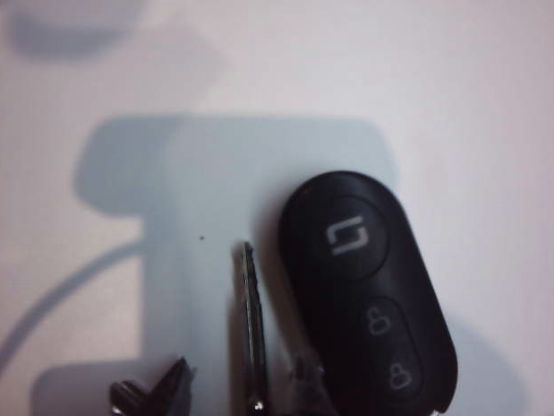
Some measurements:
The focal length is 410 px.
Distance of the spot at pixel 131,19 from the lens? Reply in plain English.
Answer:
The range from the camera to the spot at pixel 131,19 is 4.3 inches.
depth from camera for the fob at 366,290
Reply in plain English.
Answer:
The camera is separated from the fob at 366,290 by 3.7 inches.
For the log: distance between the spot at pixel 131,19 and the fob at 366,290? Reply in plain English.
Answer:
The spot at pixel 131,19 and the fob at 366,290 are 3.6 inches apart.
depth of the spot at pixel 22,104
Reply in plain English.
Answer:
Measured from the camera, the spot at pixel 22,104 is 4.1 inches away.
